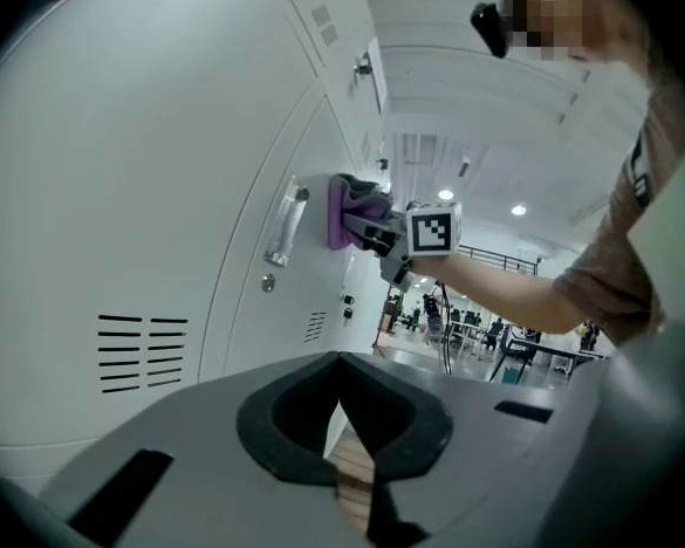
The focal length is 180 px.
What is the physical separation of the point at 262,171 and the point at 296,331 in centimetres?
24.1

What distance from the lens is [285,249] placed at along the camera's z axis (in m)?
0.210

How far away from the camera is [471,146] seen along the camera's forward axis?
10.723 ft

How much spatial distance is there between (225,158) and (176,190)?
0.155ft

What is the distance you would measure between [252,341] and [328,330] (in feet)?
0.850

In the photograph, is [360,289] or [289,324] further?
[360,289]

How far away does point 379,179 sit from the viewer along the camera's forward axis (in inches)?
23.23

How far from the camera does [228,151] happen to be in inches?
4.21

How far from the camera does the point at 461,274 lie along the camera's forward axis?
255 mm

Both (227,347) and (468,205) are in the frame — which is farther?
(468,205)

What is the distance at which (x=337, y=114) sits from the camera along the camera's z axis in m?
0.234

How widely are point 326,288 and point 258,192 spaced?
23.8cm

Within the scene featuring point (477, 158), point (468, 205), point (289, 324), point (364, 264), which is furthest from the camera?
point (468, 205)

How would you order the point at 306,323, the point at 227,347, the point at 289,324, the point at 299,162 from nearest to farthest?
1. the point at 227,347
2. the point at 299,162
3. the point at 289,324
4. the point at 306,323

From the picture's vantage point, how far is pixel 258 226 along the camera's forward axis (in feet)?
0.526

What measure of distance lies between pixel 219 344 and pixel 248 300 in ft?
0.176

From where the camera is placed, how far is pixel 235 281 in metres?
0.151

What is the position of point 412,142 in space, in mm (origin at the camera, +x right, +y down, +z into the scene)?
(1814, -3313, 3697)

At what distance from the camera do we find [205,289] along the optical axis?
0.398 ft

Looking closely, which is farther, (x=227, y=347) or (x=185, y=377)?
(x=227, y=347)

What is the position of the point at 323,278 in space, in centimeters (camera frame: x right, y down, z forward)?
(-3.6, 0.8, 33.4)

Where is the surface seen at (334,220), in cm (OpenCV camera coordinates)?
(-1.4, -9.3, 29.9)

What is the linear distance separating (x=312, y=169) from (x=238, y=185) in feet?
0.400
